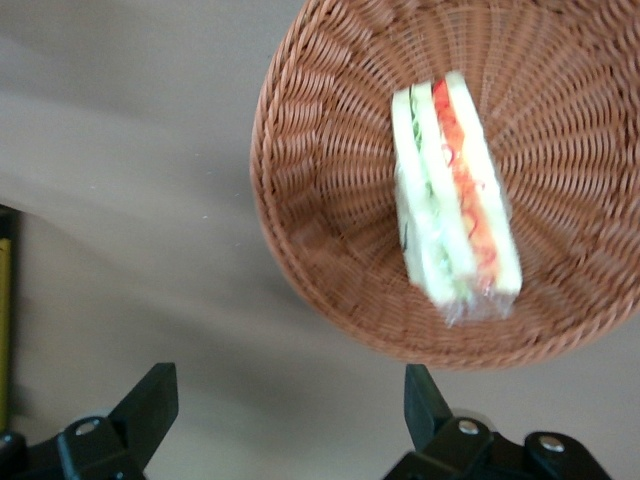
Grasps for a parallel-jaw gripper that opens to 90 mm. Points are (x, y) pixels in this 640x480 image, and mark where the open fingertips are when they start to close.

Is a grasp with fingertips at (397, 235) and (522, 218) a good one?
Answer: Yes

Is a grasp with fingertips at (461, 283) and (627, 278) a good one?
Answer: No

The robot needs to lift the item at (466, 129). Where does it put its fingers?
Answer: [[388, 227], [530, 203]]

